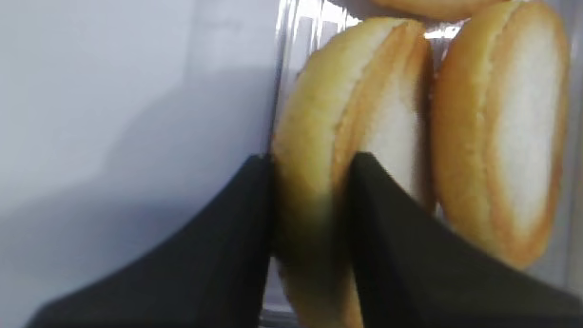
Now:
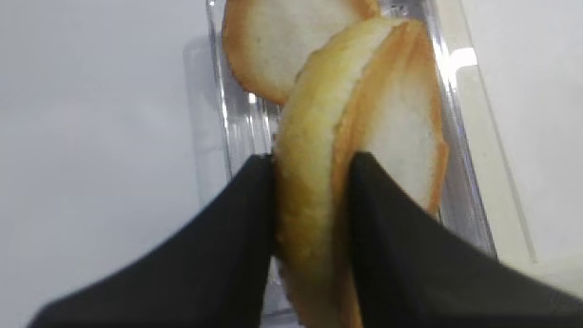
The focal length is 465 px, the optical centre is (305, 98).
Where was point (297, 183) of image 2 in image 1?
moved
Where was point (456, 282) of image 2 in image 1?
on the gripper
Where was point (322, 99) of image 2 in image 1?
moved
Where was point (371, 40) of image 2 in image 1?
moved
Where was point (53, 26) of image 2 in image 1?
out of view
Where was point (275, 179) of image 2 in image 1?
on the gripper
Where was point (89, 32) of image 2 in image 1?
out of view
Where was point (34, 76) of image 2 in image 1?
out of view
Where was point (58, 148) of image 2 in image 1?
out of view
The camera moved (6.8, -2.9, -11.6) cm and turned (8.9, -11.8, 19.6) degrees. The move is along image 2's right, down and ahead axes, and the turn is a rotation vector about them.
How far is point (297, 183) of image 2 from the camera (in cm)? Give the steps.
In image 1: it moved, so can't triangulate
Depth ≈ 10.6 cm
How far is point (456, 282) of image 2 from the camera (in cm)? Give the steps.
In image 1: it moves with the camera, so can't triangulate
Depth ≈ 6.2 cm
